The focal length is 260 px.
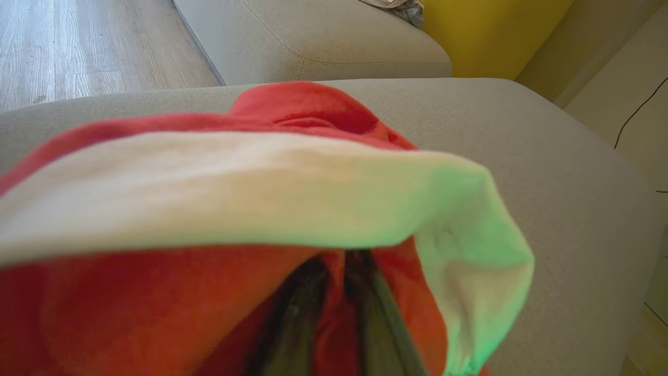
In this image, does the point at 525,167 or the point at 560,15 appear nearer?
the point at 525,167

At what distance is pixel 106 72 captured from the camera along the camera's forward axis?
31.18 inches

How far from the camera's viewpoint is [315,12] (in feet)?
1.83

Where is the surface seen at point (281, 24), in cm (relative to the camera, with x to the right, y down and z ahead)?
(-10.2, -32.0, 50.1)

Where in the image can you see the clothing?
(156, 303)

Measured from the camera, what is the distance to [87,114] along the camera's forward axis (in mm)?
228

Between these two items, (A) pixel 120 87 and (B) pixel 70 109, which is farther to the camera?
(A) pixel 120 87

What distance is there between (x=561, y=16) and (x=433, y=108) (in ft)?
2.19

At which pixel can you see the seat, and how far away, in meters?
(548,156), 0.414 meters

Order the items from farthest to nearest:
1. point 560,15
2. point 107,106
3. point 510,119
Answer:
point 560,15, point 510,119, point 107,106

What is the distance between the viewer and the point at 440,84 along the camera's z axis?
50.8 cm

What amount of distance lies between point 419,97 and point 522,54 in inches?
23.82

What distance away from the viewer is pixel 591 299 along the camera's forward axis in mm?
232

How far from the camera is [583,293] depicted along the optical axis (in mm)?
234

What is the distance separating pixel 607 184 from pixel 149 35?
143.6 cm

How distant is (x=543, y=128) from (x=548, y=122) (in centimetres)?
5.2

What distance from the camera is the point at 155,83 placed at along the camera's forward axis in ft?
2.69

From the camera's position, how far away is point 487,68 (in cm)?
76.5

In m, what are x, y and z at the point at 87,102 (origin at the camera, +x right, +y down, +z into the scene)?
(-0.244, -0.085, 0.246)
